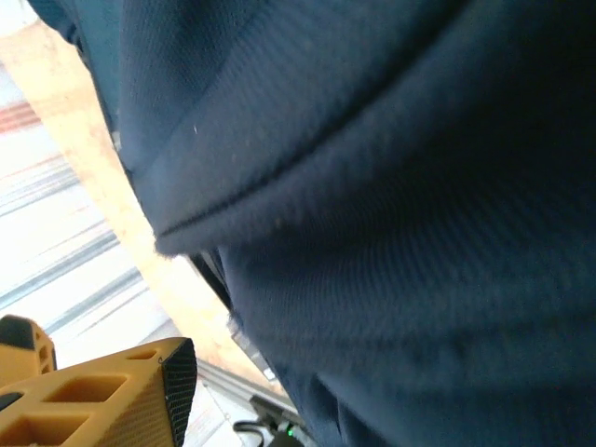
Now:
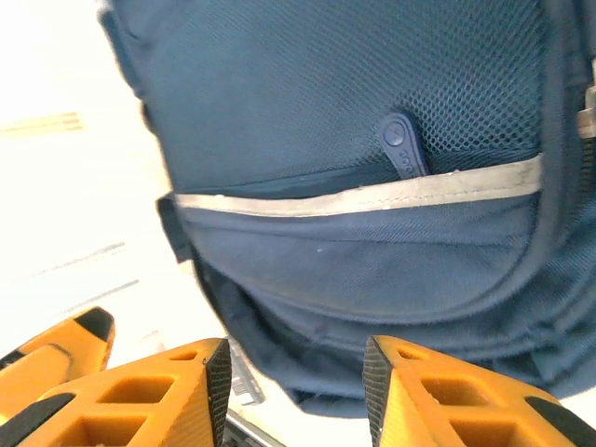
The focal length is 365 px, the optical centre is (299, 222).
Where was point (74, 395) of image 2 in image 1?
on the gripper
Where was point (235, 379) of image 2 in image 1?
[256, 353]
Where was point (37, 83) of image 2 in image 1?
out of view
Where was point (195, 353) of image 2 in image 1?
on the gripper
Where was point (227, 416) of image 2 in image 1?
[258, 392]
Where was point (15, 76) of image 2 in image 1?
out of view
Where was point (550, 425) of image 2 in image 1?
on the gripper
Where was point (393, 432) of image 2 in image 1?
on the gripper
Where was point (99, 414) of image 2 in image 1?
on the gripper
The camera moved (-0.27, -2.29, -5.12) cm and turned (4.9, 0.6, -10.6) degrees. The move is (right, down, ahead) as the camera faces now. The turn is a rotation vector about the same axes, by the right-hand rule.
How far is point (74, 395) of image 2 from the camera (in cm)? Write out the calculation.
Same point in image 1: it moves with the camera, so can't triangulate
Depth ≈ 6.3 cm
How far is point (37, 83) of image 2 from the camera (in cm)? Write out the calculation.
Same point in image 1: out of view, so can't triangulate
Depth ≈ 57.7 cm
